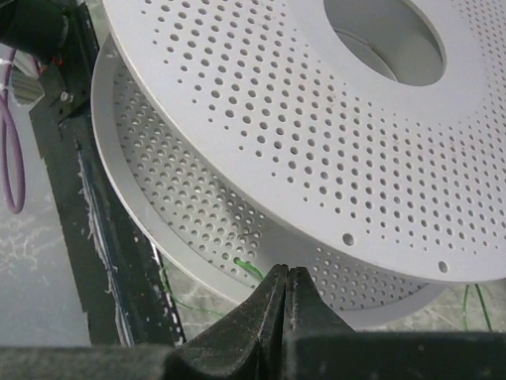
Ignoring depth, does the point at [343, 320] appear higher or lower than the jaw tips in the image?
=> lower
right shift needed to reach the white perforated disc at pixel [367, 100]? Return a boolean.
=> true
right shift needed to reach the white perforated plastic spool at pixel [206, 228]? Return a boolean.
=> false
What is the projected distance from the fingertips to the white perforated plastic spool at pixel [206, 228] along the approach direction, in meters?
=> 0.039 meters
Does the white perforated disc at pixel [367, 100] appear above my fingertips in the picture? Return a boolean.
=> true
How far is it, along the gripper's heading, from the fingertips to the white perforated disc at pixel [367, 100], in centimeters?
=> 4.0 centimeters
